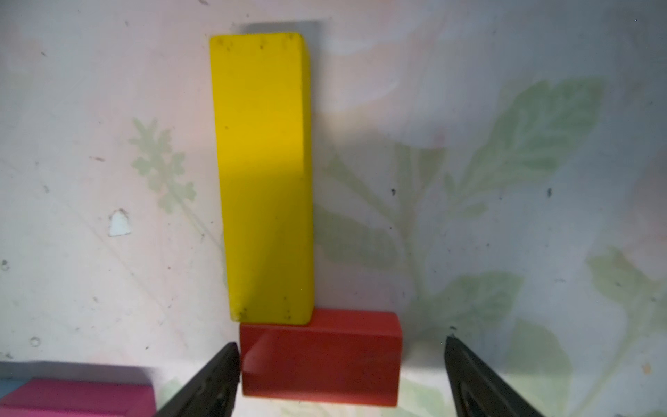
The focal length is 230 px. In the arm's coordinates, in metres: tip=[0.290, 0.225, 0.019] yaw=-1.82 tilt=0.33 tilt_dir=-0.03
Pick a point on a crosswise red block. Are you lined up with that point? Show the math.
Crosswise red block: at (321, 361)
Where the gripper would land: (336, 347)
Offset right in the picture: about -0.004 m
Offset up in the picture: about 0.001 m
Picture right, in the arm's axes = (cos(yaw), sin(yaw)) = (cos(-1.82), sin(-1.82)) = (-0.247, -0.969)
Picture up, in the arm's axes = (-sin(yaw), cos(yaw)) = (0.969, -0.247)
Move = offset right * picture right + offset up * picture up = -0.004 * (-0.247, -0.969) + 0.001 * (0.969, -0.247) = (0.002, 0.004) m
Target = tip + move = (0.290, 0.225) + (0.002, 0.004) = (0.292, 0.229) m
Distance to move = sqrt(0.002^2 + 0.004^2) = 0.004 m
Lined up (within 0.02 m)? 0.004 < 0.02, so yes
